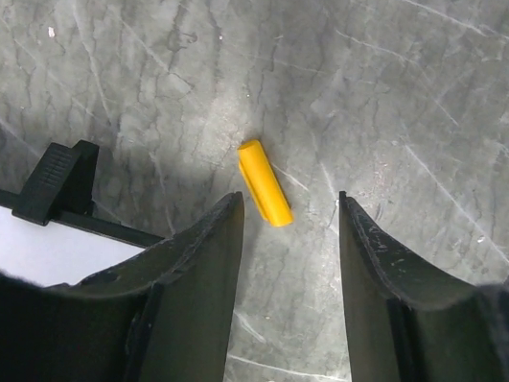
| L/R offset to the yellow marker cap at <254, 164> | 1.9 centimeters to the left |
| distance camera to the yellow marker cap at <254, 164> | 19.0 centimeters |
